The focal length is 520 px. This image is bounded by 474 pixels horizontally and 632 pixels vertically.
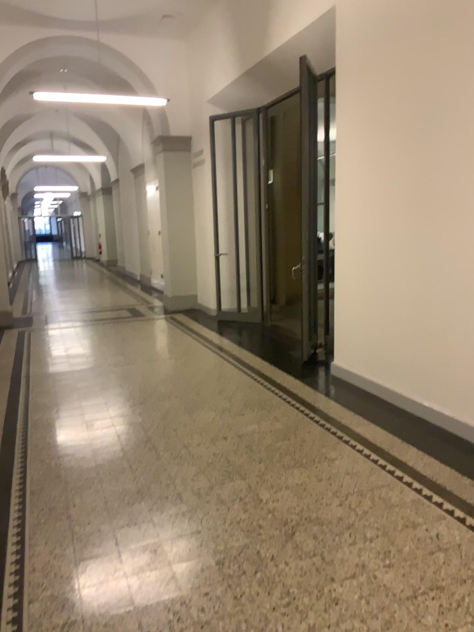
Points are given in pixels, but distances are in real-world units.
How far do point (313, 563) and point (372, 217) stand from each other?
295 cm

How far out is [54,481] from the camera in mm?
3158

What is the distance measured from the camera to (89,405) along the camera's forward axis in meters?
4.42

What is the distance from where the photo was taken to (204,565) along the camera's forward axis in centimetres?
235

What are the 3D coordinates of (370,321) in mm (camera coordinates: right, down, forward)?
(1182, 105, 4609)

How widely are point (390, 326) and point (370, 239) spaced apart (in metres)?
0.77

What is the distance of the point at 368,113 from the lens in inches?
172

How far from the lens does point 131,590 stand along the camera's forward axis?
2.20 meters

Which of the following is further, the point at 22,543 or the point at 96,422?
the point at 96,422

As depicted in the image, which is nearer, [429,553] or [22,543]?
[429,553]

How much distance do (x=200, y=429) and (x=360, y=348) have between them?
5.86 feet

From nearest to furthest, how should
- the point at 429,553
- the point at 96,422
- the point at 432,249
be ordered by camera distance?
the point at 429,553
the point at 432,249
the point at 96,422

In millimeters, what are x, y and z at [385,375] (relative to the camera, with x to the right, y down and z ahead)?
(1267, 563, 4453)

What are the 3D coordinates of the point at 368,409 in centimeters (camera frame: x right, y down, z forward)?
(106, 81, 420)

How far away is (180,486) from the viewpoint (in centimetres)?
305

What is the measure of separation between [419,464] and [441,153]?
2.08 metres

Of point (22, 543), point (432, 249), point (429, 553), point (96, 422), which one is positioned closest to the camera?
point (429, 553)

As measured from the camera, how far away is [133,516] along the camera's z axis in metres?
2.76

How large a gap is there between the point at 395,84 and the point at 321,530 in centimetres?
324

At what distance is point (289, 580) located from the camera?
224cm

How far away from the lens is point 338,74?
15.5 feet

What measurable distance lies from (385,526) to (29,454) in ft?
7.66

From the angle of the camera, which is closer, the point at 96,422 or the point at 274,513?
the point at 274,513
